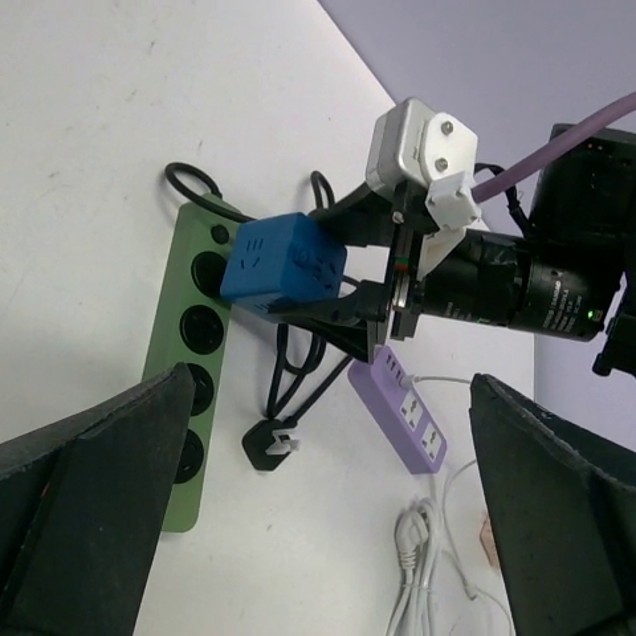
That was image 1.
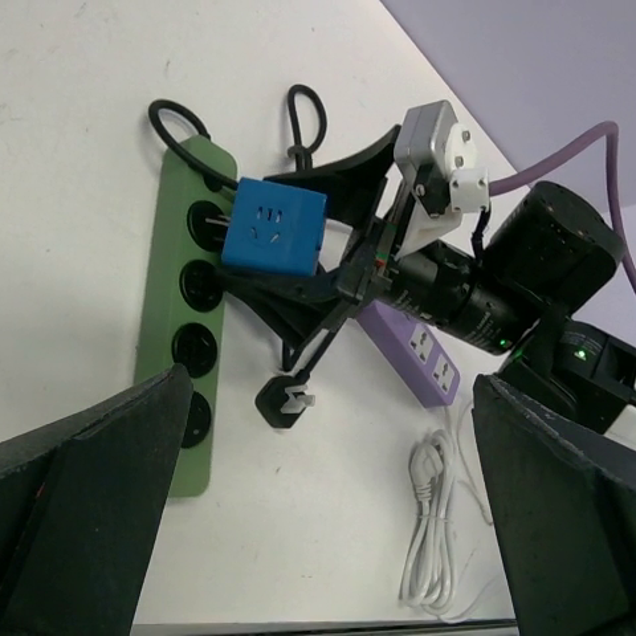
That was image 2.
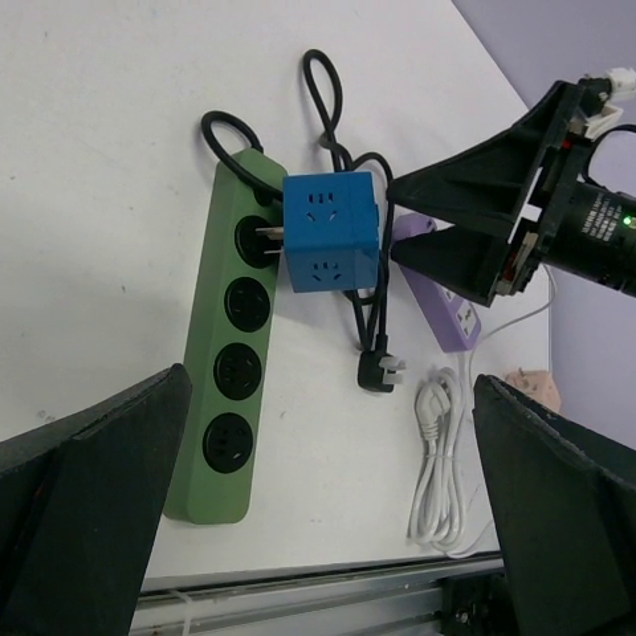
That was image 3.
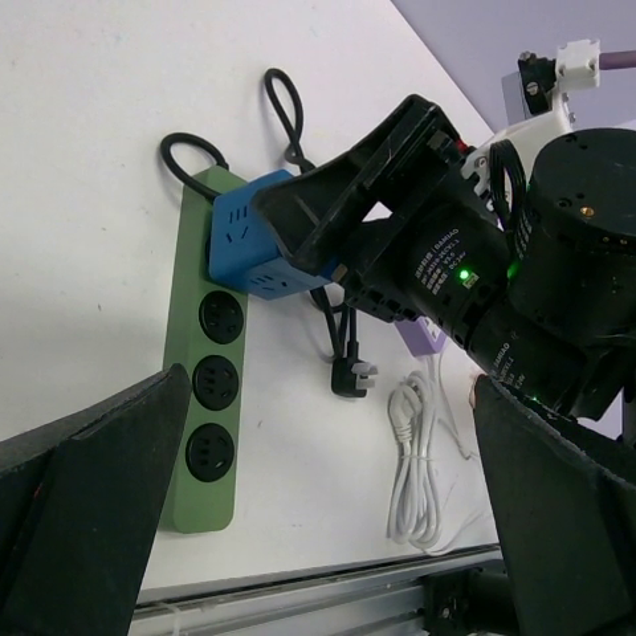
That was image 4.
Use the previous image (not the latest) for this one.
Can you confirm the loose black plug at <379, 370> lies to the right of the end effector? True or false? true
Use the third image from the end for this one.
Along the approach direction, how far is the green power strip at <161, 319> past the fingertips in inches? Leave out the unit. 5.2
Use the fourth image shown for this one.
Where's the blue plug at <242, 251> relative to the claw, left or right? left
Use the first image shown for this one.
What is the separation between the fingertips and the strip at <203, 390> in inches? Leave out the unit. 9.5
